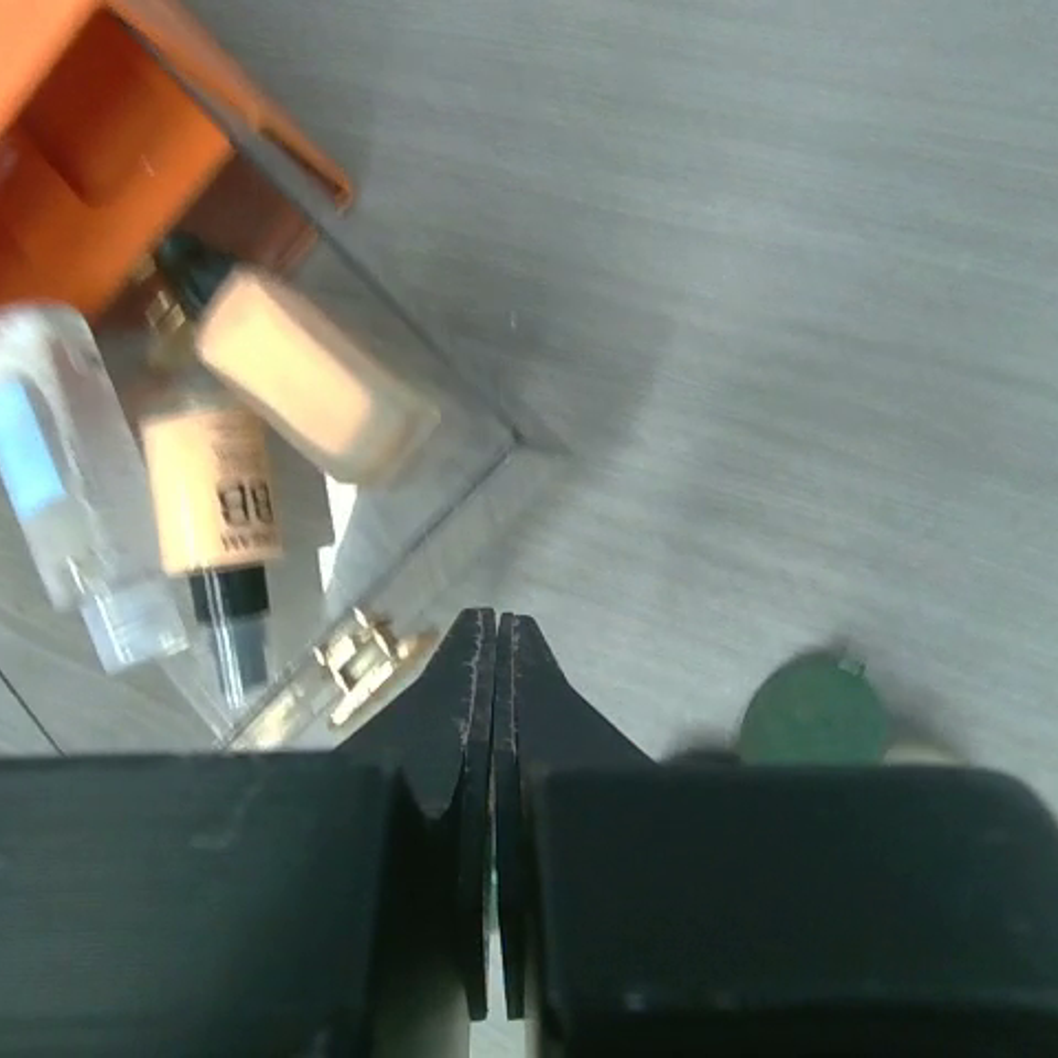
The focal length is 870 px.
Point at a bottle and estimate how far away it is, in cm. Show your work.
Location: (38, 384)
Endpoints: (8, 307), (145, 660)
Apparent span = sqrt((145 - 8)**2 + (660 - 307)**2) = 379 px
True span ~ 11.9 cm
Distance from the camera = focal length * true span / apparent span = 870 * 11.9 / 379 = 27.3 cm
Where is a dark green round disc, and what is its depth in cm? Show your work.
Location: (816, 715)
Endpoints: (748, 708), (884, 708)
Apparent span = 884 - 748 = 136 px
True span ~ 4.7 cm
Distance from the camera = focal length * true span / apparent span = 870 * 4.7 / 136 = 30.1 cm
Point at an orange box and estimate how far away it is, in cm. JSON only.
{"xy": [18, 199], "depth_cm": 31.0}
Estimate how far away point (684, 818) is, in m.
0.033
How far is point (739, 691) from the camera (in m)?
0.316
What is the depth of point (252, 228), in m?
0.354
